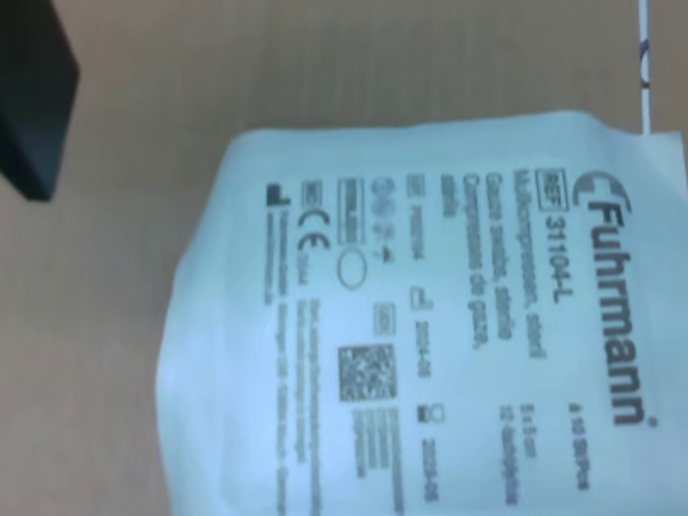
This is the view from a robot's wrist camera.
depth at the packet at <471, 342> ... 6 inches.
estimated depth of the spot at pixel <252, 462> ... 6 inches.
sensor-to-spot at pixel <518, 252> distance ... 6 inches.
